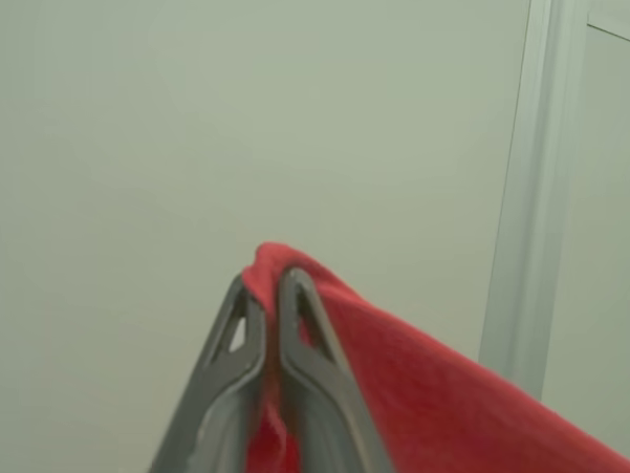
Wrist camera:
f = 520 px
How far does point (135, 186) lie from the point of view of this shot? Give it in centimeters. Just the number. 43.2
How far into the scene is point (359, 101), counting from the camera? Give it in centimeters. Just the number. 51.3
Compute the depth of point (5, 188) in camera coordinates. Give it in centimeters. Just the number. 39.0
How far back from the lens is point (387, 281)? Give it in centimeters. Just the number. 50.4
